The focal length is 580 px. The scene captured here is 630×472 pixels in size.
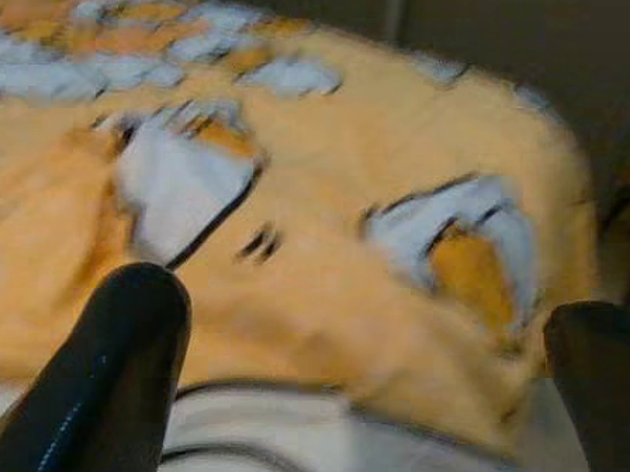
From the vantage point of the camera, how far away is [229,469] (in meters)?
0.25

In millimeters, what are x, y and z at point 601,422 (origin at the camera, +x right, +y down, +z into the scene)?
(44, 28, 84)

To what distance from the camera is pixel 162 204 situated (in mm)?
323

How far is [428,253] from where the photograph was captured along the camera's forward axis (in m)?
0.41

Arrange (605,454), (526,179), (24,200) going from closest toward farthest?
(605,454)
(24,200)
(526,179)

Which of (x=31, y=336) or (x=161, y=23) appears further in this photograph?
(x=161, y=23)

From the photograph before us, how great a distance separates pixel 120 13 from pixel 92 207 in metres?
0.59

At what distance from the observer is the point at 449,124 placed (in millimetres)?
617

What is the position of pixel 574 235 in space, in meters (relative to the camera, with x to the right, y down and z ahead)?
(0.339, -0.001, 0.740)

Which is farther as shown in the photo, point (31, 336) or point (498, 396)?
point (498, 396)

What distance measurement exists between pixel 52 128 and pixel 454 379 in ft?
1.29

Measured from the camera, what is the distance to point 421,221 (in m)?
0.45

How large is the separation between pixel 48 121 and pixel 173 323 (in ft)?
1.57

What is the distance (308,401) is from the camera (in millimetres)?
279

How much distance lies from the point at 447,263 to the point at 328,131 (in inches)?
7.77

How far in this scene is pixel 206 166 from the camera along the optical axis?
13.63 inches

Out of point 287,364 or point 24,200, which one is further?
point 24,200

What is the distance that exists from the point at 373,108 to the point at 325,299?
36.1cm

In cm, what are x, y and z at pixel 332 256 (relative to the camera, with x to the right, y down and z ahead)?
(1.0, 1.1, 31.3)

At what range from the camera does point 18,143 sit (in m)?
0.47

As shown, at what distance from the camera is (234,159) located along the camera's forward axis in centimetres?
36.6

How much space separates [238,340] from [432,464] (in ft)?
0.41

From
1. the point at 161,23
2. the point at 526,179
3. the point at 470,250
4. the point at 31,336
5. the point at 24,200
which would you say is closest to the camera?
the point at 31,336
